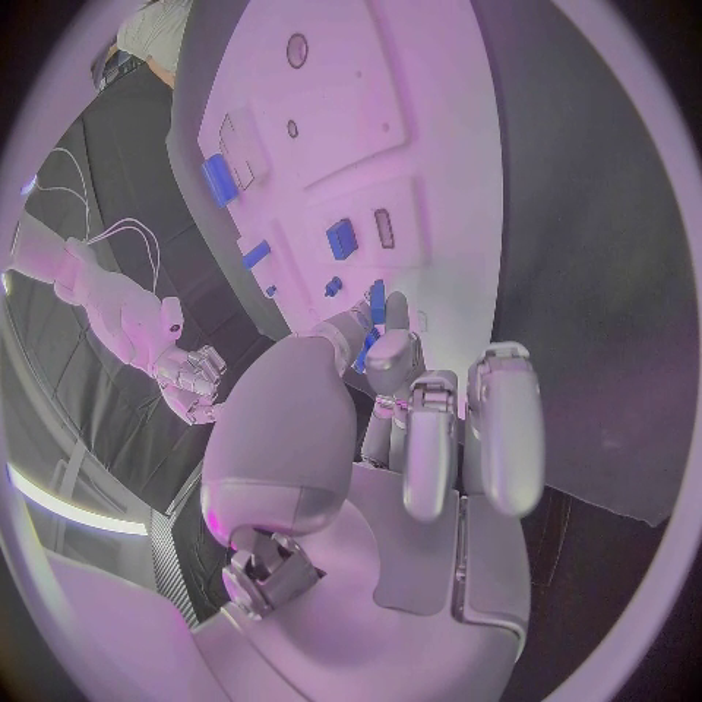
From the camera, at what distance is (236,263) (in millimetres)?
418

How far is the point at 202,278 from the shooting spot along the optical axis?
80.8 cm

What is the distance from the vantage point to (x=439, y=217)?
10.6 centimetres

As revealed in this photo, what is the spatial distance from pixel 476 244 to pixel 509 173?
1.61 inches

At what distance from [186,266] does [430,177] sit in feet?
3.562

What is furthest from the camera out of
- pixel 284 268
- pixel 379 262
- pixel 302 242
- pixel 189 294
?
pixel 189 294

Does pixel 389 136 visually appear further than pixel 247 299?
No

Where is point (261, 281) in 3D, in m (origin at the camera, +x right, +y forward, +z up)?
(-0.165, 0.322, 0.105)

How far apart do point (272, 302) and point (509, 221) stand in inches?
16.49

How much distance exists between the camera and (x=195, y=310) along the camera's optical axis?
0.823 metres

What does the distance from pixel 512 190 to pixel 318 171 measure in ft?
0.439

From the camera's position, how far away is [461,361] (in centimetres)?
17.1

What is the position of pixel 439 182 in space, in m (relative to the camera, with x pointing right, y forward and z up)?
(0.049, 0.093, 0.080)

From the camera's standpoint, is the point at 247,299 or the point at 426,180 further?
the point at 247,299

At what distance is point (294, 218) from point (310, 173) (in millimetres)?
61

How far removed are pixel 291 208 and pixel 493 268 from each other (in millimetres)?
188

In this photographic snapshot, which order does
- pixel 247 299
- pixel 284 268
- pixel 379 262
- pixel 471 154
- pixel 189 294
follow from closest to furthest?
pixel 471 154, pixel 379 262, pixel 284 268, pixel 247 299, pixel 189 294

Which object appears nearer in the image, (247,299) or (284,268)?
(284,268)

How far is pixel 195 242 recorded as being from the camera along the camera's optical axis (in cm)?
72.0

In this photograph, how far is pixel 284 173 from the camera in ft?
0.501

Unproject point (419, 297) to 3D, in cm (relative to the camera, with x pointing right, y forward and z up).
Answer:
(5.4, 16.0, 3.9)

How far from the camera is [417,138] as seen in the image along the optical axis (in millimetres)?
83

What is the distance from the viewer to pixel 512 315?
115 millimetres
